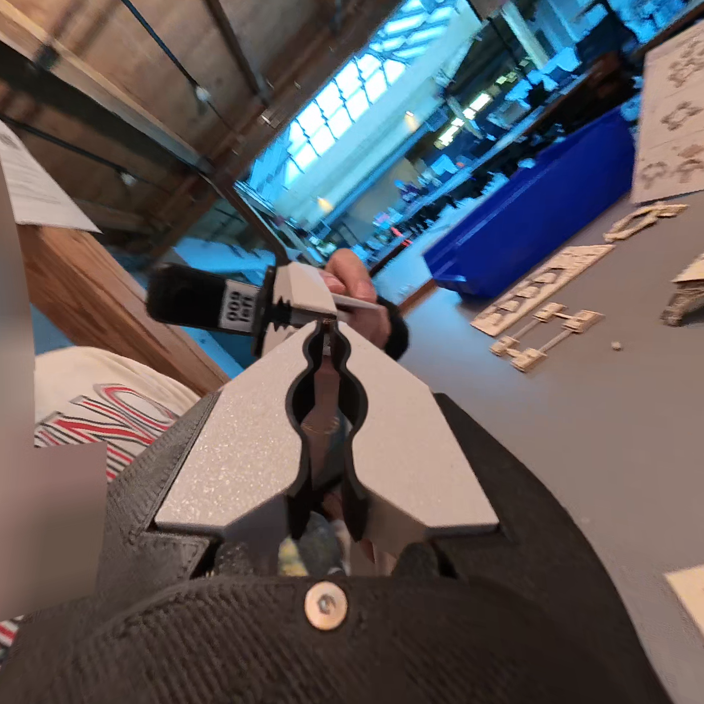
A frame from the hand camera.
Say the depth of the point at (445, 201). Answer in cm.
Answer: Around 506.6 centimetres.
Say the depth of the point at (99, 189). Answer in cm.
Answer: Around 396.6 centimetres.
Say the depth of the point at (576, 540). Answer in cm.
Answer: Around 6.5 centimetres.
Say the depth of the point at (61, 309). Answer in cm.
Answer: Around 84.9 centimetres.
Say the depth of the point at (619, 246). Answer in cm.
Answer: Around 43.4 centimetres.
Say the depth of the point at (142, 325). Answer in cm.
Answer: Around 87.9 centimetres.
